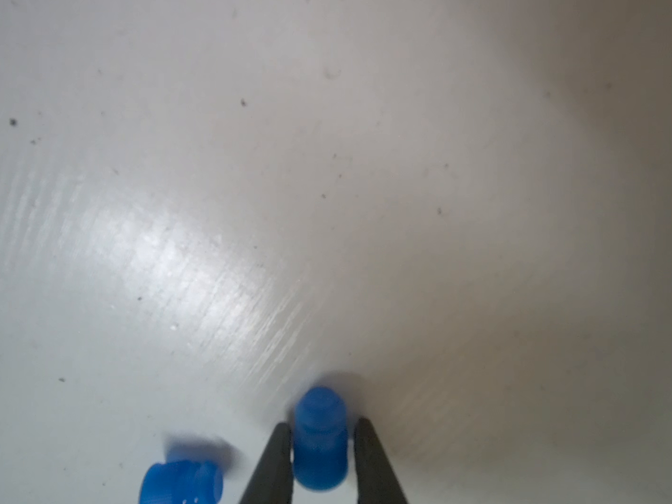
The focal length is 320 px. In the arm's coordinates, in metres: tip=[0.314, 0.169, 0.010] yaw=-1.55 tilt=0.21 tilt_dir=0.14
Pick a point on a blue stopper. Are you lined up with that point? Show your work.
Blue stopper: at (182, 486)
Going straight down, the gripper lands at: (316, 442)
Offset right in the image ≈ -0.039 m
Offset up in the image ≈ -0.011 m
Image right, in the arm's axes = (cos(yaw), sin(yaw)) = (cos(-1.55), sin(-1.55)) = (0.021, -1.000)
Image up, in the arm's axes = (-sin(yaw), cos(yaw)) = (1.000, 0.021)
Move = offset right · image right + offset up · image up = -0.039 · (0.021, -1.000) + (-0.011) · (1.000, 0.021) = (-0.012, 0.039) m
Goal = tip + move = (0.314, 0.169) + (-0.012, 0.039) = (0.302, 0.208) m
Distance to move = √((-0.012)² + 0.039²) = 0.041 m
Lined up (within 0.02 m)? 0.041 ≥ 0.02, so no
